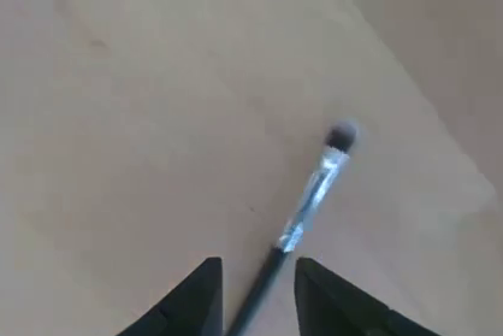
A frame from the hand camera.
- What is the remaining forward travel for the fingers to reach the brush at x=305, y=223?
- Close to 4.7 centimetres.
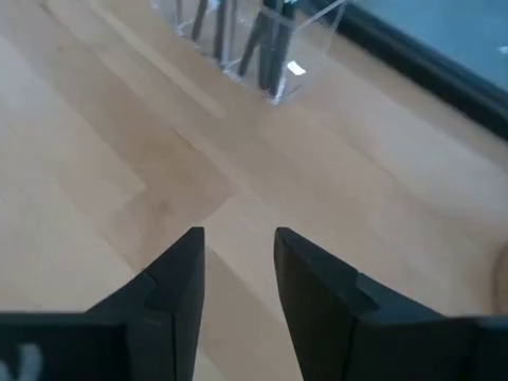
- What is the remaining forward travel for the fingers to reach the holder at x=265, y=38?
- Close to 20.0 centimetres.
